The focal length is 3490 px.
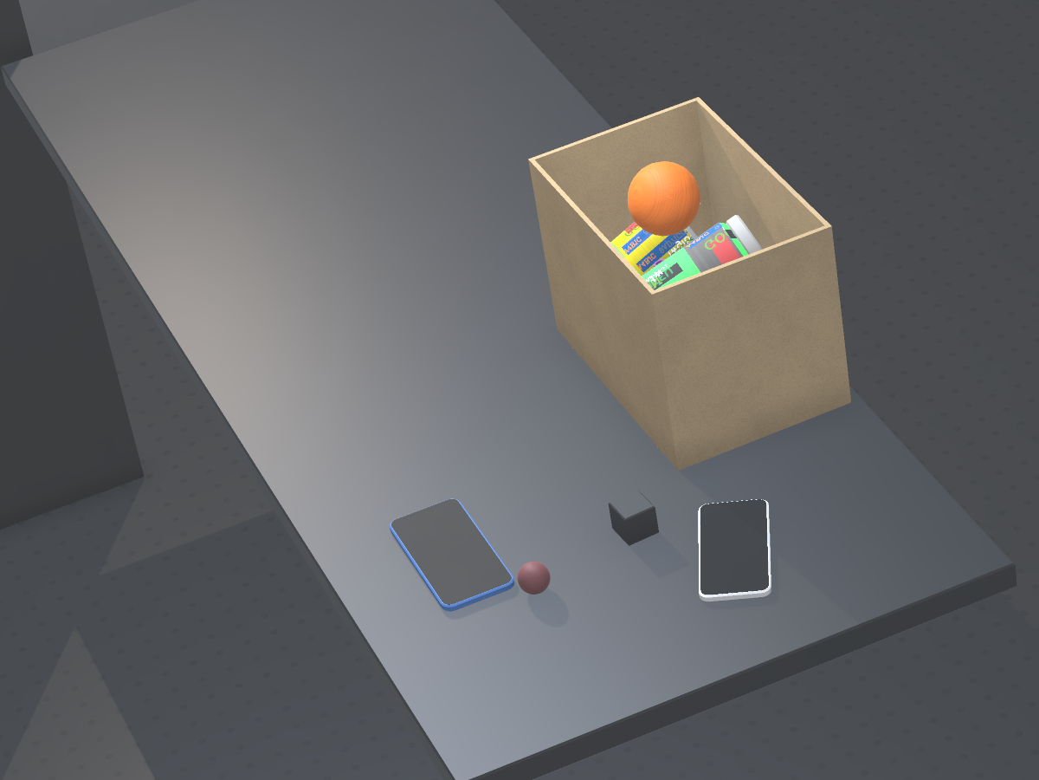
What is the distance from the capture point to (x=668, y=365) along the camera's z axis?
347.1cm

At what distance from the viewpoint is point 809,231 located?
346.5 centimetres

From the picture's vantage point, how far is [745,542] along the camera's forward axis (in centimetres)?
342.5

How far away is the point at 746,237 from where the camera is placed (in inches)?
137.96

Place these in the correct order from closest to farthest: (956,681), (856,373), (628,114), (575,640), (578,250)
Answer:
1. (575,640)
2. (578,250)
3. (956,681)
4. (856,373)
5. (628,114)

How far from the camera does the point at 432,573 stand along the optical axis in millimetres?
3457

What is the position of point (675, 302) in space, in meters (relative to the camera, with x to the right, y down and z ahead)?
(0.154, -0.086, 3.435)

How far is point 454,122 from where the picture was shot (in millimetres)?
4150

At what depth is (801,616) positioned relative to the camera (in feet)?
10.94

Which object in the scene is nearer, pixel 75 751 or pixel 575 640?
pixel 575 640

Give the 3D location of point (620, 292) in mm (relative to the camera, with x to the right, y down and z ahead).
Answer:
(102, -98, 3512)

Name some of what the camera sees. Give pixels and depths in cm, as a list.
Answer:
- ball (533, 577): 339.9 cm
- phone (734, 550): 341.7 cm

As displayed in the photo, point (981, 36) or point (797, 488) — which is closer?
point (797, 488)

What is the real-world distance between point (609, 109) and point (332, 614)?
122.8 cm

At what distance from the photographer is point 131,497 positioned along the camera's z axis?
4835mm

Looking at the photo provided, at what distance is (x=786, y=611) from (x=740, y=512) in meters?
0.15

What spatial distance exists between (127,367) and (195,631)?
2.095 feet

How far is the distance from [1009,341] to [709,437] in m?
1.38
